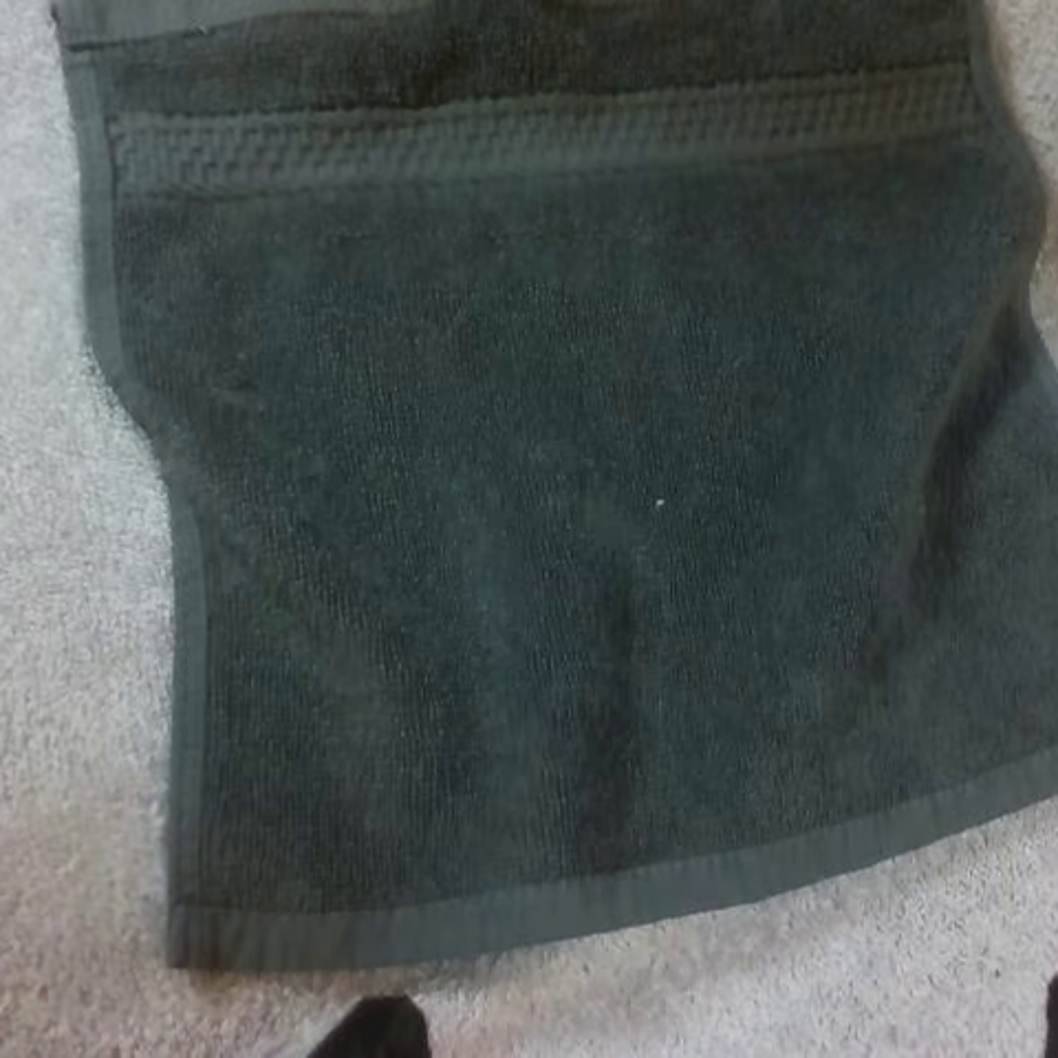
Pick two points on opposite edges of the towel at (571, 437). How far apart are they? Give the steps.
Real span: about 24.9 cm
Endpoints: (167, 491), (1057, 374)
Apparent span = sqrt((1057 - 167)^2 + (491 - 374)^2) = 898 px
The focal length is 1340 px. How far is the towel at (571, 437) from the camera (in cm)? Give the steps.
Depth = focal length * real span / apparent span = 1340 * 24.9 / 898 = 37.2 cm
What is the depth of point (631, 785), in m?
0.345
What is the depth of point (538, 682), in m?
0.345
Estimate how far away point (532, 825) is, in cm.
33.7
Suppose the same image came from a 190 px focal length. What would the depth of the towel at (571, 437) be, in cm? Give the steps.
Depth = focal length * real span / apparent span = 190 * 24.9 / 898 = 5.3 cm
